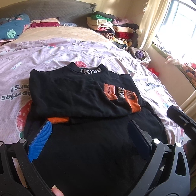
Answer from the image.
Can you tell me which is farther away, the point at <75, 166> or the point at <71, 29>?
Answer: the point at <71, 29>
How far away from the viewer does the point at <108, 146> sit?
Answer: 17.8 cm
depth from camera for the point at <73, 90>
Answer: 24.4 cm
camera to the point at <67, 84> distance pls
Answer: 25.5 cm
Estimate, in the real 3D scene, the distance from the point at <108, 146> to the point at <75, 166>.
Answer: 8.1 cm
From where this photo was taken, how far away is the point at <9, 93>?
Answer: 17.8 cm
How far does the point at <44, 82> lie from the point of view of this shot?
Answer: 22.4 cm
